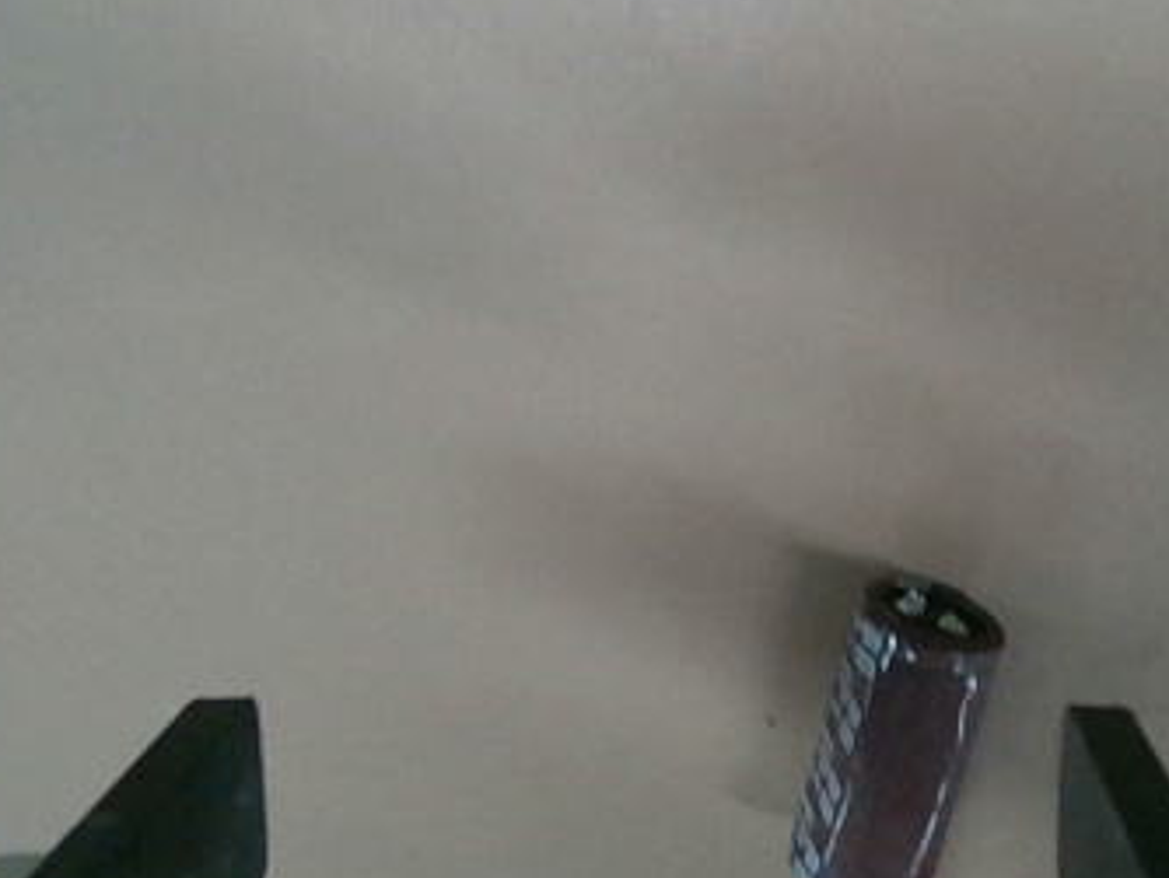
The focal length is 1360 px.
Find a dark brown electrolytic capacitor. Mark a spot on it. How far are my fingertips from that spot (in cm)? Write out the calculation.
Where the fingertips would meet: pixel (661, 779), depth ~ 16.4 cm
Dark brown electrolytic capacitor: pixel (911, 690), depth ~ 26.0 cm
Forward = object depth - fingertip depth = 26.0 - 16.4 = 9.6 cm
Right of the fingertips ~ 4.2 cm
Down from the fingertips ~ 1.9 cm
Total distance = sqrt(forward**2 + right**2 + down**2) = sqrt(9.6**2 + 4.2**2 + 1.9**2) = 10.6 cm
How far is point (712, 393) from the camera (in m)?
0.283
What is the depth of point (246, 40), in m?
0.279
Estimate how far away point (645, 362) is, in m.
0.283
